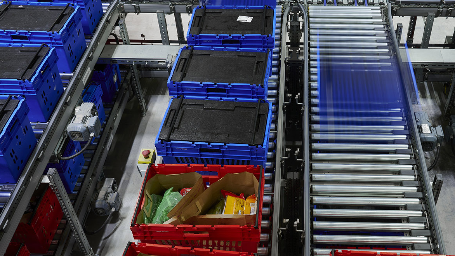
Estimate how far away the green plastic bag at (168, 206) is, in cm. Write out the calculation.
Endpoints: (173, 187), (151, 222)
Real size ≈ 33.0 cm
Size in pixels = √((173 − 151)² + (222 − 187)²) = 41 px
Focal length ≈ 460 px
Distance from the camera = focal length × real size ÷ size in pixels = 460 × 33.0 ÷ 41 = 370.2 cm
